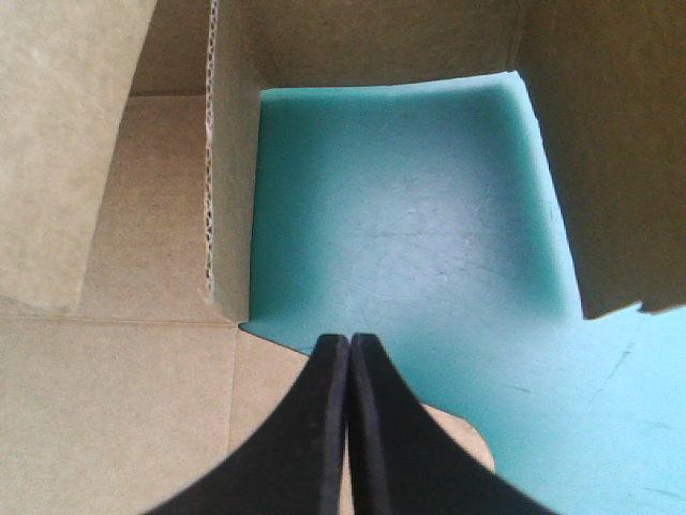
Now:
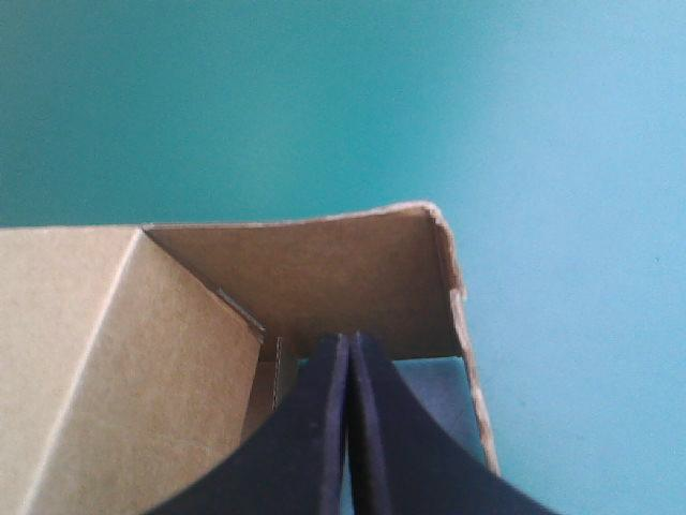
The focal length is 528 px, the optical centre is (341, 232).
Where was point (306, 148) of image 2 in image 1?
out of view
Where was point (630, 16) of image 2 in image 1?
out of view
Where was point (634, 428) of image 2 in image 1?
out of view
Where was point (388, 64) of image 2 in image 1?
out of view
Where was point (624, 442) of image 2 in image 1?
out of view
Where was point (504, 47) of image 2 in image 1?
out of view
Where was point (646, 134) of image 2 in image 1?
out of view
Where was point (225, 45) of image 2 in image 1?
out of view
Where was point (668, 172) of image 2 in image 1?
out of view
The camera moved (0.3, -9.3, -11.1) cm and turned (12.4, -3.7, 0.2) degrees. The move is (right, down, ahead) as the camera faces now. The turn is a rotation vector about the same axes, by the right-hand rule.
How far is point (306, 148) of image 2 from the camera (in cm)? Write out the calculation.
Match in image 1: out of view, so can't triangulate
Estimated depth ~ 41.2 cm
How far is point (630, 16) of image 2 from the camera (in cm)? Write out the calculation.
Match in image 1: out of view, so can't triangulate
Estimated depth ~ 39.1 cm
